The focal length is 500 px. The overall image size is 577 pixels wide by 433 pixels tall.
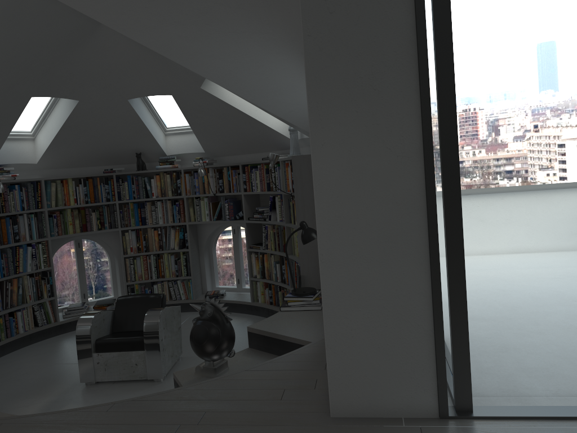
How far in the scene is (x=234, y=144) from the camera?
22.3 feet

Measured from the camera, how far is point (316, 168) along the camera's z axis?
7.86 ft

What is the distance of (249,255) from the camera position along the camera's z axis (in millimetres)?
6683

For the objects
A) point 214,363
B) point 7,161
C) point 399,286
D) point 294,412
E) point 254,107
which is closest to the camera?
point 399,286

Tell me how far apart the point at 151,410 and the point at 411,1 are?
246cm

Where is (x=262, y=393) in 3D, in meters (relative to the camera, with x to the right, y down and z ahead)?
(-0.14, 1.08, 2.80)

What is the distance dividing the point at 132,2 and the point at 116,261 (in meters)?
5.15

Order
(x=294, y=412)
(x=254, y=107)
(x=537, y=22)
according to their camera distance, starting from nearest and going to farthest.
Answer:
(x=294, y=412) < (x=254, y=107) < (x=537, y=22)

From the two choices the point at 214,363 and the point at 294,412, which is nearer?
the point at 294,412

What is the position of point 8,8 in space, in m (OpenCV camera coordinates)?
(-2.28, -1.57, 4.06)

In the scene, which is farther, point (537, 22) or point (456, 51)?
point (456, 51)

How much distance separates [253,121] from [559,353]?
4.04 meters

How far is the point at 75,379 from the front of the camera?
16.4ft

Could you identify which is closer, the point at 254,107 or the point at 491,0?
the point at 254,107

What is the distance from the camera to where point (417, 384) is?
94.6 inches

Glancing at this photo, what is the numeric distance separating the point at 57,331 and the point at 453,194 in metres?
5.88

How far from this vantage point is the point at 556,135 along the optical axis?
53.3 ft

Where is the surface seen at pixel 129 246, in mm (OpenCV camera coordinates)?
(-2230, 627, 7023)

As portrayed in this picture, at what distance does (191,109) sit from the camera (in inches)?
244

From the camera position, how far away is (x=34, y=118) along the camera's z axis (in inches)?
754

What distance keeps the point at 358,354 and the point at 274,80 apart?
210 centimetres

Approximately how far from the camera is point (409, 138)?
2317 mm

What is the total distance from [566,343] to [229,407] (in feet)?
7.07
